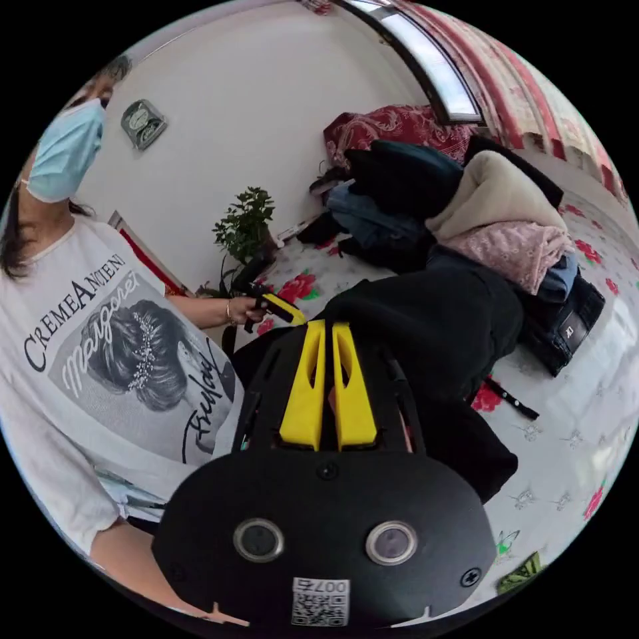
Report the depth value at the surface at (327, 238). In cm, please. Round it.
111 cm.
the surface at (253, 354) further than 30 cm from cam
Yep.
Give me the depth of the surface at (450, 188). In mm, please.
356 mm.
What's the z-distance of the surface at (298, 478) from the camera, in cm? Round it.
4 cm.
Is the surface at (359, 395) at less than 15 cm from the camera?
Yep.
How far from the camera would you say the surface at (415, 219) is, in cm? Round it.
52 cm.
